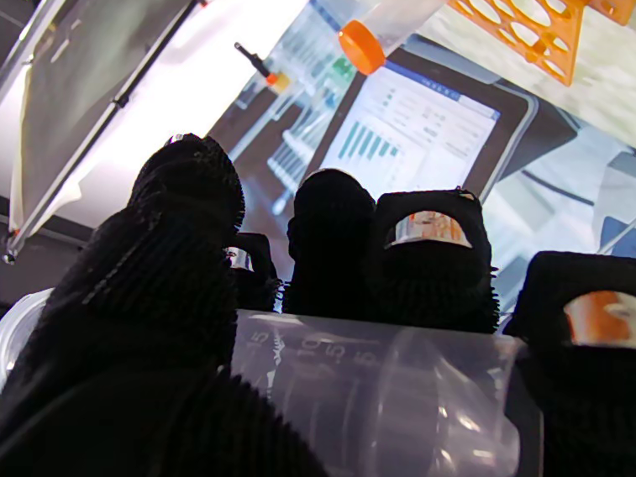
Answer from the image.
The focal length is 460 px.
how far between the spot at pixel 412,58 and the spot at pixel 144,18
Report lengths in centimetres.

About 106.1cm.

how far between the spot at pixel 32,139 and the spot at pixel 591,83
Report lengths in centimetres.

About 192.3cm.

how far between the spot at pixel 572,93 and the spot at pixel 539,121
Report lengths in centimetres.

About 22.6cm.

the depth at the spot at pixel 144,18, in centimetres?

About 151.4cm.

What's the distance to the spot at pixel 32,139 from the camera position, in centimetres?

About 176.6cm.

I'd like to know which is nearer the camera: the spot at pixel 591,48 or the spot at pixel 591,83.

The spot at pixel 591,48.

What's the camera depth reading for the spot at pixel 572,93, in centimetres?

About 46.3cm.

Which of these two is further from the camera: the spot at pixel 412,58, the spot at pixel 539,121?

The spot at pixel 412,58.

